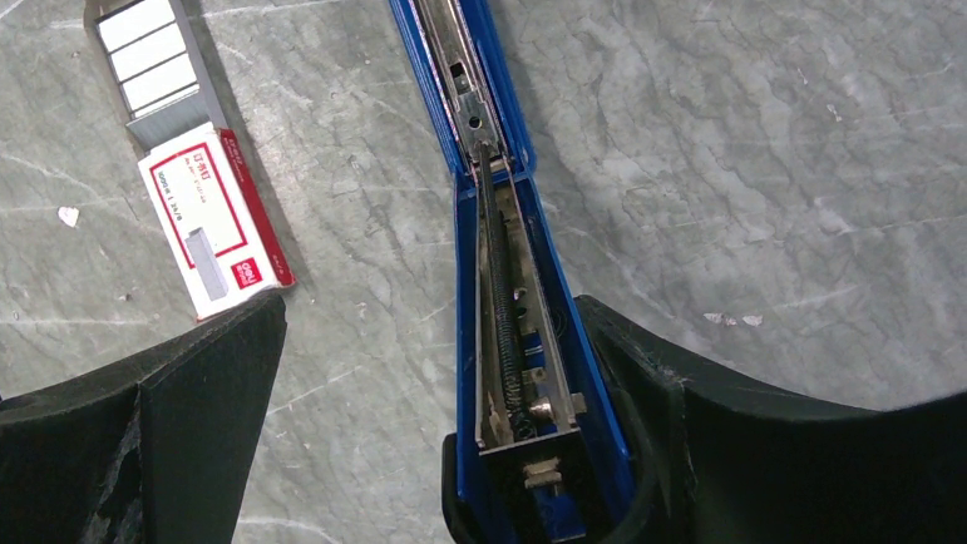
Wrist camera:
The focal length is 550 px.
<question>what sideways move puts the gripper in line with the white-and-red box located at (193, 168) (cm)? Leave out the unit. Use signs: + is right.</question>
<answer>-9.1</answer>
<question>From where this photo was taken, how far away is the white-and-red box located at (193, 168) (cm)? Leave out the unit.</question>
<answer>20.8</answer>
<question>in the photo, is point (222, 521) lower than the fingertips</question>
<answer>yes</answer>
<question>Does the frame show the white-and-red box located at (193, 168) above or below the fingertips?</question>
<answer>above</answer>
